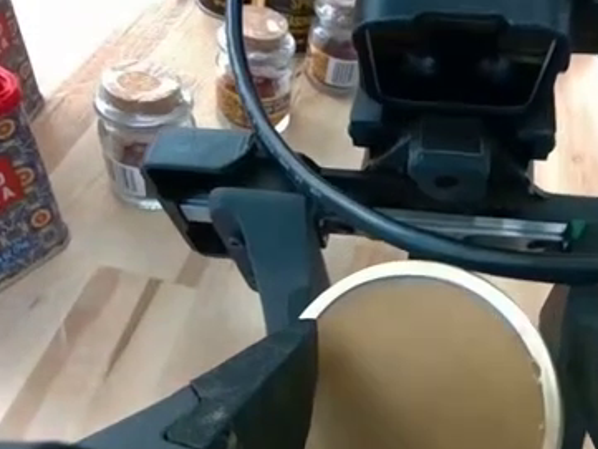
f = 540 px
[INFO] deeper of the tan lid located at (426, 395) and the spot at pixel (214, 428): the tan lid located at (426, 395)
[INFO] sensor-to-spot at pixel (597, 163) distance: 335 mm
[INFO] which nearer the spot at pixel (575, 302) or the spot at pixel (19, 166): the spot at pixel (575, 302)
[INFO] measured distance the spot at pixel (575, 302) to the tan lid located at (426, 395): 56 mm
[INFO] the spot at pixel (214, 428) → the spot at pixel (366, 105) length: 113 mm
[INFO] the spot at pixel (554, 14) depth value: 109 mm
